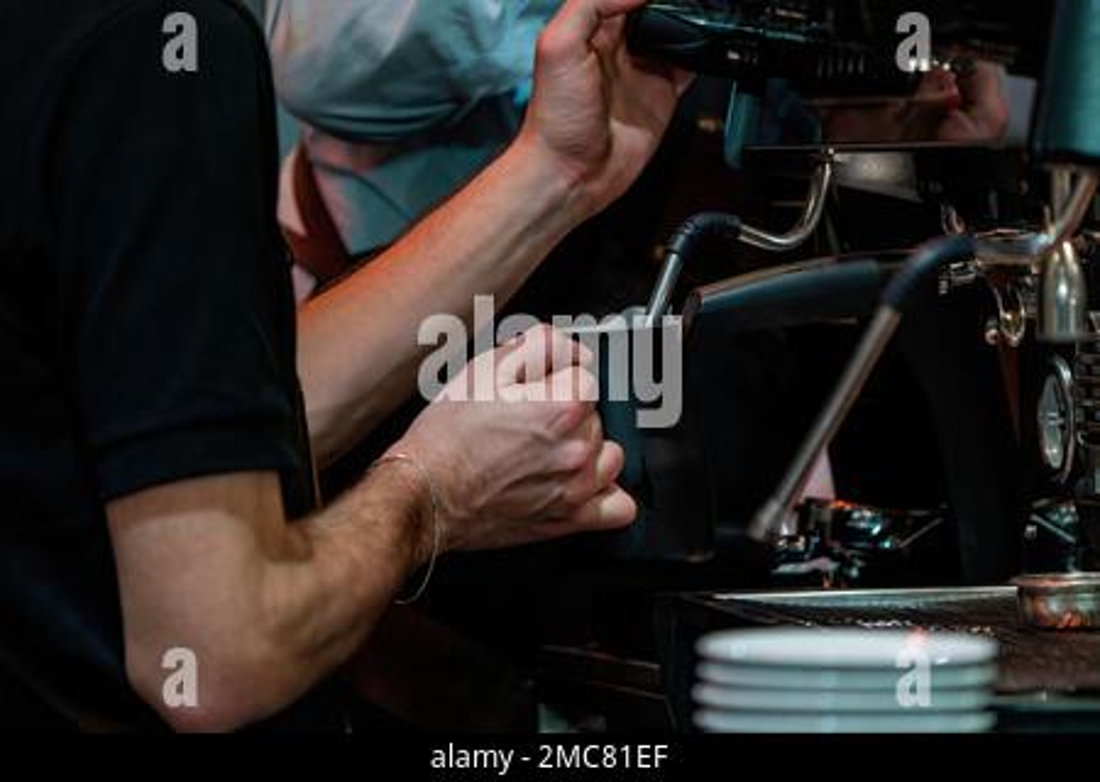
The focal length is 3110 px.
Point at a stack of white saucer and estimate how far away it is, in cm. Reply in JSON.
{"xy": [844, 683], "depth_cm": 144.7}
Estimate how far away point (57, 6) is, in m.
1.59
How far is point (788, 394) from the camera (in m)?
2.15
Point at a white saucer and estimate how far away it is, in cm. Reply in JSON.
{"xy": [842, 722], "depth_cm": 144.5}
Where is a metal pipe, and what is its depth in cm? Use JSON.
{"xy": [856, 380], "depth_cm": 139.5}
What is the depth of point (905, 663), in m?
1.44
